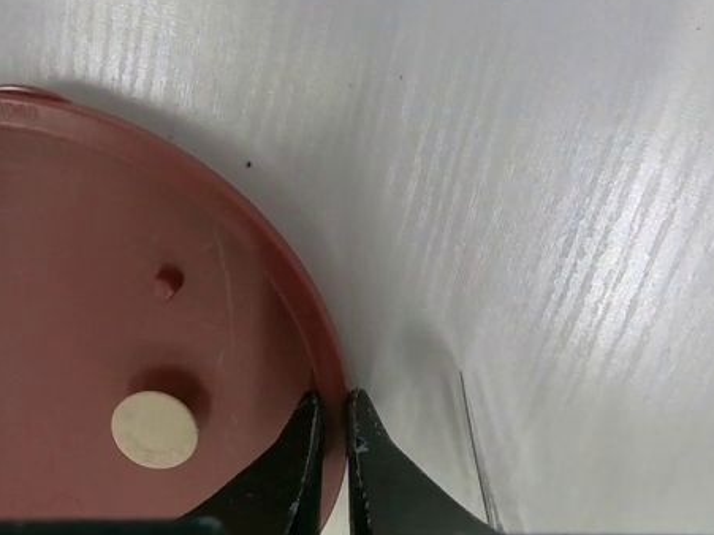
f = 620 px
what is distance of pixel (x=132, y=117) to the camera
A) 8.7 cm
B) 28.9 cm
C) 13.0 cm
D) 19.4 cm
C
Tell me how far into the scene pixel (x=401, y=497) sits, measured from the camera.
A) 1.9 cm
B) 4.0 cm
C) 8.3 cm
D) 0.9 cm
C
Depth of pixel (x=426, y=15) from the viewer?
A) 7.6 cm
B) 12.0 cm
B
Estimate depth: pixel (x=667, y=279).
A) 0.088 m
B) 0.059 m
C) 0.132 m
C
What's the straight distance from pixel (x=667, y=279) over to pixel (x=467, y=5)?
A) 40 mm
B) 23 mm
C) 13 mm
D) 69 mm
D
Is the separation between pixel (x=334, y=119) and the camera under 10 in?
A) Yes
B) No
A
